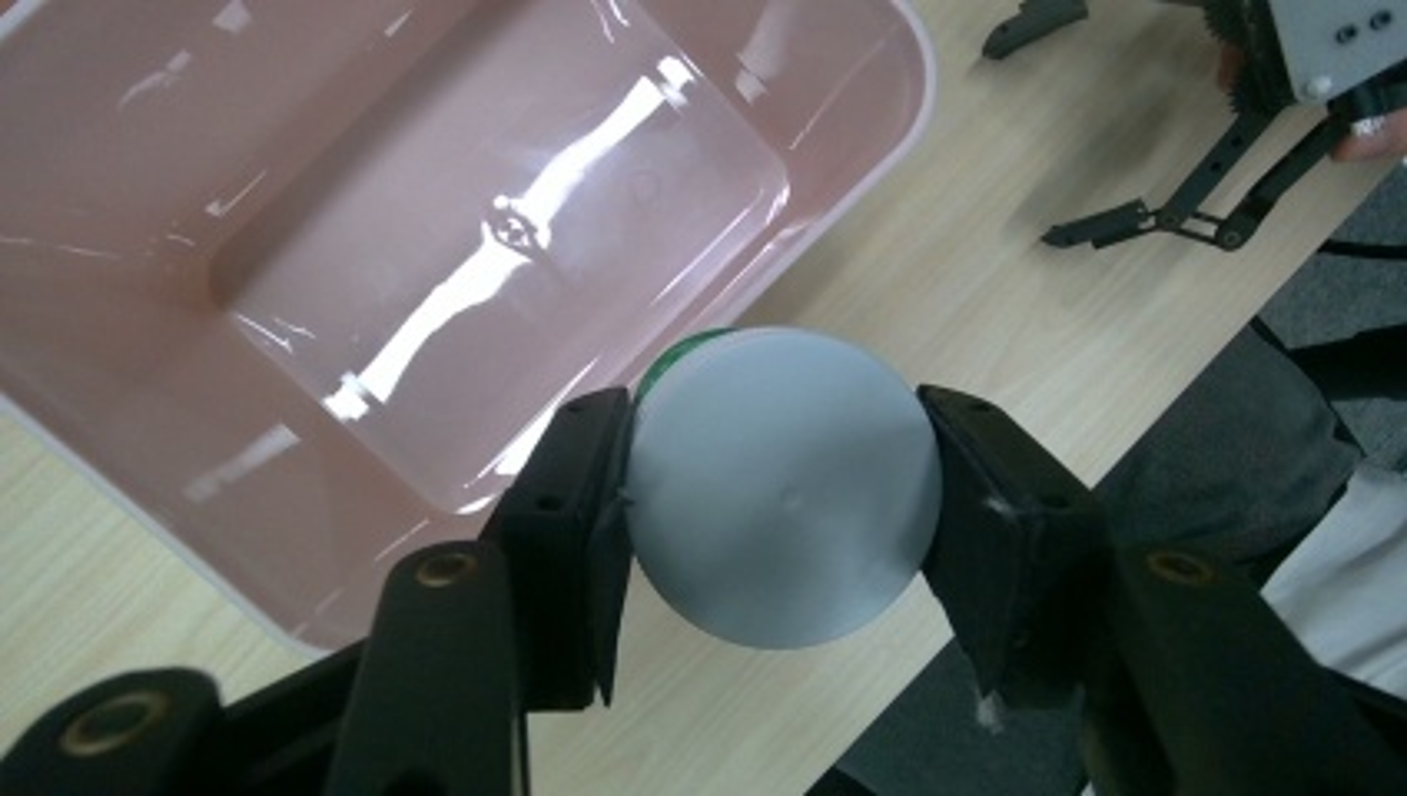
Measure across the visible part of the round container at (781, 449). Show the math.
Physical size ≈ 4.0 cm
Opposite edges: (783, 330), (783, 648)
Size in the image = 648 − 330 = 318 px
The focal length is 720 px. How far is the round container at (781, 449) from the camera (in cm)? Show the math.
Depth = focal length × physical size ÷ size in the image = 720 × 4.0 ÷ 318 = 9.1 cm
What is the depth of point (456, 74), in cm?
28.2
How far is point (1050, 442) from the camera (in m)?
0.334
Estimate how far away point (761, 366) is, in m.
0.090
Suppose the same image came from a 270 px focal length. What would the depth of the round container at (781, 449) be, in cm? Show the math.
Depth = focal length × physical size ÷ size in the image = 270 × 4.0 ÷ 318 = 3.4 cm
